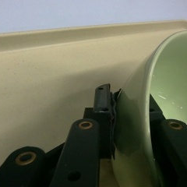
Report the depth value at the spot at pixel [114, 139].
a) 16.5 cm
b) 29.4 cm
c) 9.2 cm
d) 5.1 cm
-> c) 9.2 cm
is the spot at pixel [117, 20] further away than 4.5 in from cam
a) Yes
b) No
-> a) Yes
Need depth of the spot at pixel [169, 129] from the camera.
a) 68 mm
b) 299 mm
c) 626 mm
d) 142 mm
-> a) 68 mm
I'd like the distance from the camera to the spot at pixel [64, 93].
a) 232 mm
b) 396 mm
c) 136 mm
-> c) 136 mm
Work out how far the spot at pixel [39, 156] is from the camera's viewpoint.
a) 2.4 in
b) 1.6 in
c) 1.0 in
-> a) 2.4 in
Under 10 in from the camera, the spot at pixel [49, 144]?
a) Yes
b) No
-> a) Yes
